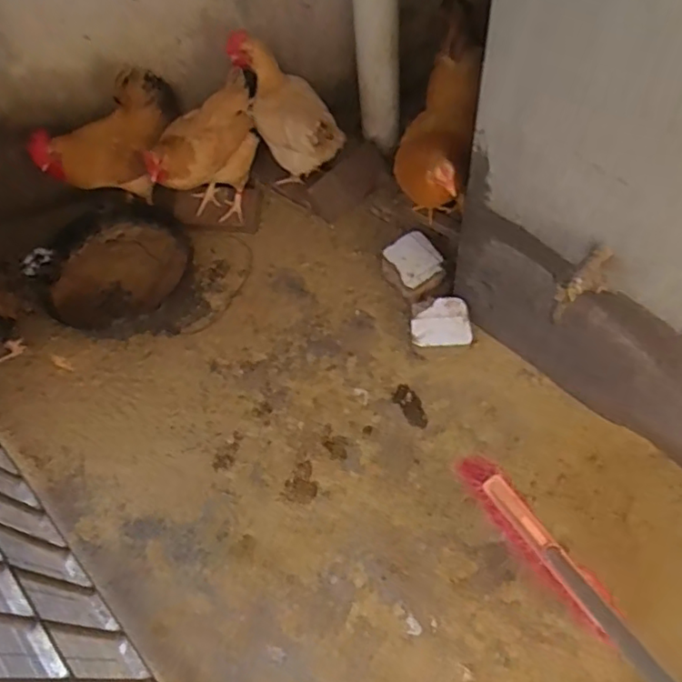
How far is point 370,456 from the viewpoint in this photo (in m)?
1.348

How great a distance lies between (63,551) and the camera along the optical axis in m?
1.229

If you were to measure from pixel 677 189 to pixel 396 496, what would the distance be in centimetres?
79.2

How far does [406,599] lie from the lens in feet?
3.879

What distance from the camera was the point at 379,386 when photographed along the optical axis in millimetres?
1423

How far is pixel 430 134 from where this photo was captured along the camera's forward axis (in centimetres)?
119.8

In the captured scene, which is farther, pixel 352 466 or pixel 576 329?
pixel 352 466

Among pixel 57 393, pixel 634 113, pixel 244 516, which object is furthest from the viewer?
pixel 57 393

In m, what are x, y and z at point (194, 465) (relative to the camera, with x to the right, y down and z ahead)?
(-0.335, 0.283, 1.372)

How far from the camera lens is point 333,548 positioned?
4.070ft

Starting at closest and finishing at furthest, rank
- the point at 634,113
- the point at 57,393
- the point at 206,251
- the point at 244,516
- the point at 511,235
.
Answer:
the point at 634,113 < the point at 511,235 < the point at 244,516 < the point at 57,393 < the point at 206,251

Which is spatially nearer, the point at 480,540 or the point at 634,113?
the point at 634,113

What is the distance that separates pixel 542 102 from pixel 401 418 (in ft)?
2.422

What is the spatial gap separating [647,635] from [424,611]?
1.367 ft

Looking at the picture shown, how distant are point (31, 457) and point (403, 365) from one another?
89.8 cm

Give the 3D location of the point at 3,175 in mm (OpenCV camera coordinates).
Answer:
(-914, -449, 1629)

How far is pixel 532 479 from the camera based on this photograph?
1270 mm

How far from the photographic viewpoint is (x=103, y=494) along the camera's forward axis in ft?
4.461

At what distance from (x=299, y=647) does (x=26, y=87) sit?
57.34 inches

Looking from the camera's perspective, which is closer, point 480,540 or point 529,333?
point 480,540

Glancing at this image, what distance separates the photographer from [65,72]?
58.95 inches

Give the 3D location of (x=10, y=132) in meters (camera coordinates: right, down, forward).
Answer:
(-0.858, -0.542, 1.564)

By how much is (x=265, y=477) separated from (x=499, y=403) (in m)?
0.553
